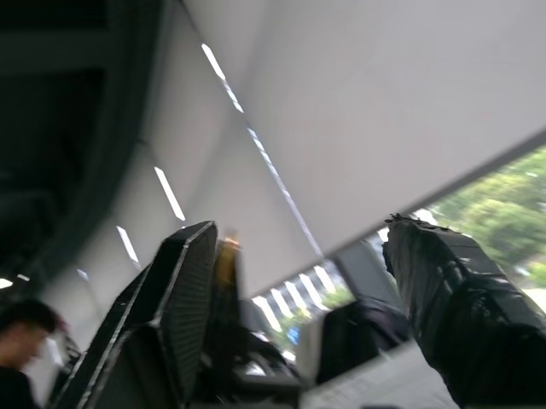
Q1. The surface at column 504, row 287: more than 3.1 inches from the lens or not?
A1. No

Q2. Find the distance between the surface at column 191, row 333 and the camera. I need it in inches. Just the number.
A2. 2.9

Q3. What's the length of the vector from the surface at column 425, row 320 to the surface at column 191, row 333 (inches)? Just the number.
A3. 2.1

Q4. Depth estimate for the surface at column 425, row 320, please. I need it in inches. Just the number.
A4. 3.0

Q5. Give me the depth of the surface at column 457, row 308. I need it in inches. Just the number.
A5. 2.6

